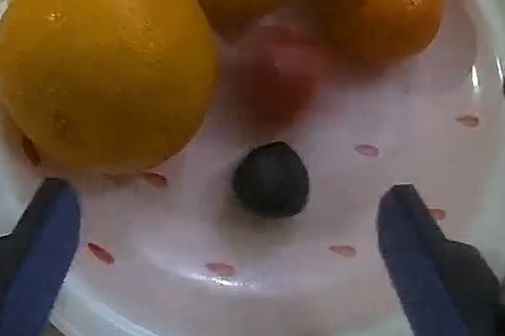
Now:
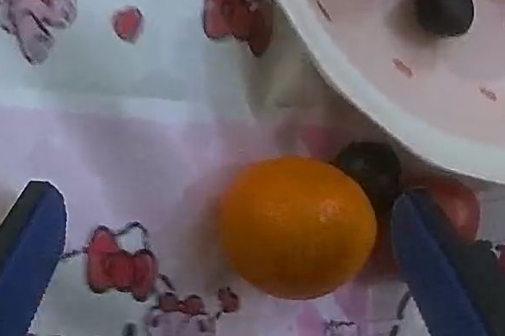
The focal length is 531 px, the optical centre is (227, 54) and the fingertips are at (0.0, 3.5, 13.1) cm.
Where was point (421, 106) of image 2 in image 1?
[247, 313]
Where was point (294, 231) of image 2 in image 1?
out of view
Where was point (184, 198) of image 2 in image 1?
out of view
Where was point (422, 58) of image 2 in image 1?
[251, 246]
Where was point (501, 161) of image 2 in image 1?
out of view
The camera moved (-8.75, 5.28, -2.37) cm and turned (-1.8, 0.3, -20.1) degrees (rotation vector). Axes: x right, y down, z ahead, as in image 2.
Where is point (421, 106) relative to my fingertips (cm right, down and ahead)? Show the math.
In image 1: (247, 313)
Lens distortion: noticeable, but triangulation still works here
With the camera's turn undone = (247, 313) rotated by (1.8, -0.3, 20.1) degrees = (158, 284)
Parallax in x = 158 − 421 = -263 px
Pixels from centre = 158 − 227 = -69 px
Depth = (focal length × move right − pixels from centre × move ahead) / parallax = (531 × (-8.75) − (-69) × (-2.37)) / (-263) = (-4646.25 − 163.53) / (-263) = -4809.78 / (-263) = 18.3 cm
Right of the camera ≈ 7.0 cm
Down from the camera ≈ 1.9 cm
Offset = (right, down, depth) − fingertips = (7.0, 1.9, 18.3) − (0.0, 3.5, 13.1) = (7.0, -1.6, 5.2) cm
Between the fingers? no
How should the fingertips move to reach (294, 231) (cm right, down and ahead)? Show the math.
In image 1: out of view, so can't triangulate
Depth ≈ 13.0 cm
Right of the camera ≈ 1.7 cm
Down from the camera ≈ 4.5 cm
Offset = (right, down, depth) − fingertips = (1.7, 4.5, 13.0) − (0.0, 3.5, 13.1) = (1.7, 1.0, -0.1) cm
Between the fingers? yes
